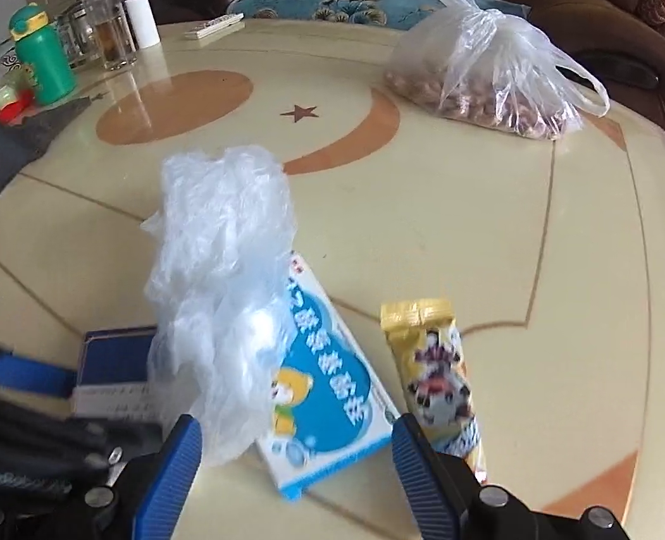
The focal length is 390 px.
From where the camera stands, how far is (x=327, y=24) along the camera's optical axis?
24.19 inches

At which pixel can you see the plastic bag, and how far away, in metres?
(224, 276), 0.151 metres

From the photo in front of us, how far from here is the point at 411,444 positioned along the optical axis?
3.81 inches

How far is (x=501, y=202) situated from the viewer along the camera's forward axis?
28.5 cm

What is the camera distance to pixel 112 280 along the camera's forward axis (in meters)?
0.242

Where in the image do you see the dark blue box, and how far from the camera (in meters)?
(117,365), 0.175 meters

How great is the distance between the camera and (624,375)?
0.621ft

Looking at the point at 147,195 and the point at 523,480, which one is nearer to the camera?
the point at 523,480

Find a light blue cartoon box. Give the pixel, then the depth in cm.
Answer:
[332, 403], 16.4 cm

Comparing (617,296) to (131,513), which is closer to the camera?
(131,513)

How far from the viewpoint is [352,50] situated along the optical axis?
50.9 cm

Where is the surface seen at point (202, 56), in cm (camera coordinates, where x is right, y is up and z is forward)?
(-19.8, 35.4, 53.8)

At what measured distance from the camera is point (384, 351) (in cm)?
20.5

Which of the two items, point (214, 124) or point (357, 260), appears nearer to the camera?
point (357, 260)

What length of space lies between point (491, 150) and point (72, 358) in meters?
0.379

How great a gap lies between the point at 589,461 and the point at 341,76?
1.500ft

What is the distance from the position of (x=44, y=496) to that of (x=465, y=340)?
0.208 meters

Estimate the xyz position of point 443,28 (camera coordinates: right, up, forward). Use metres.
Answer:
(0.120, 0.255, 0.338)

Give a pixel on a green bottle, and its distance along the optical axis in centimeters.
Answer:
(41, 55), 44.8 centimeters

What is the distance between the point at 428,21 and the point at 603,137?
0.251 m

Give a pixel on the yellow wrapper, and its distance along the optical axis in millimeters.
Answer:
(433,371), 165 millimeters

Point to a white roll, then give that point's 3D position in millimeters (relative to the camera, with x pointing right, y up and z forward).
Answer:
[140, 20], at (-354, 512, 584)

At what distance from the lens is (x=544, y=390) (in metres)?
0.187
